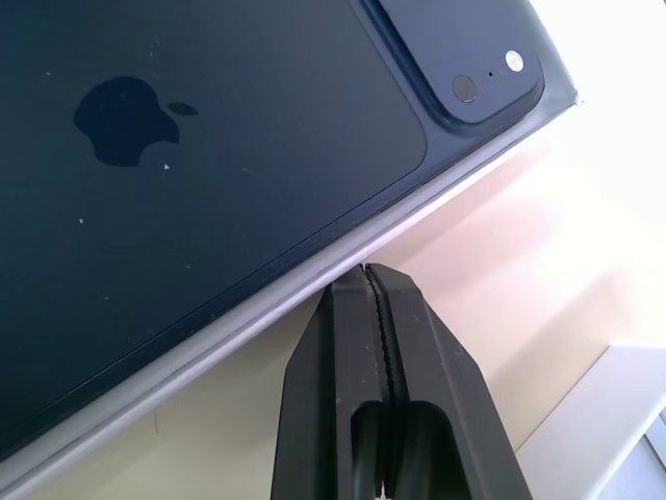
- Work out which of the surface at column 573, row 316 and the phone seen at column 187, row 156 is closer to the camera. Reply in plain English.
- It's the phone seen at column 187, row 156.
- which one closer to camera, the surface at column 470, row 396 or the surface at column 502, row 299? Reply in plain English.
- The surface at column 470, row 396, by the look of it.
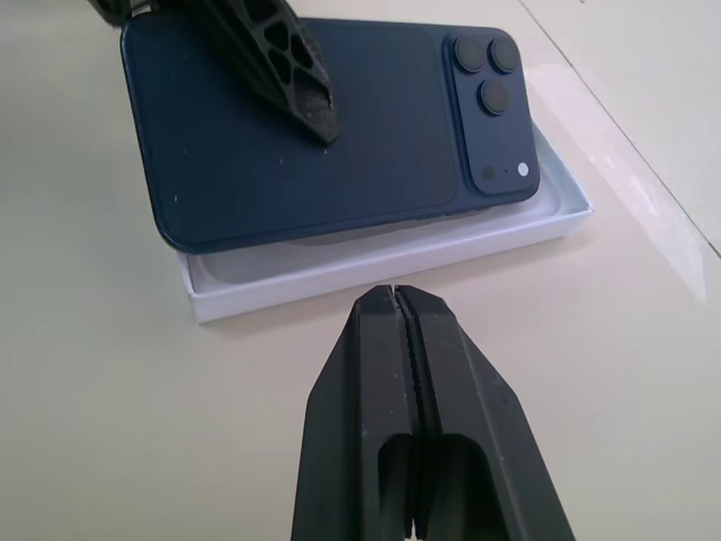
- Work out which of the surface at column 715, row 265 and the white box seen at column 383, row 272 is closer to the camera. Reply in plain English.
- It's the white box seen at column 383, row 272.
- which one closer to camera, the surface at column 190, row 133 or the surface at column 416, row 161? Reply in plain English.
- The surface at column 190, row 133, by the look of it.
